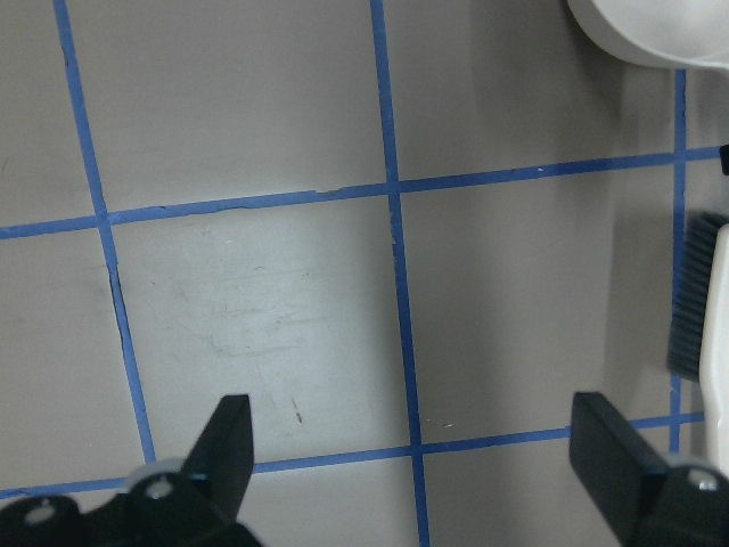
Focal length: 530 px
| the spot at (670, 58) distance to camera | 367 mm |
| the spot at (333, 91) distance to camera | 422 mm |
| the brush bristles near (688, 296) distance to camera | 464 mm |
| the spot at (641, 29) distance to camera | 418 mm |
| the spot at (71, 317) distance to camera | 449 mm |
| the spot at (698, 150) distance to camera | 441 mm |
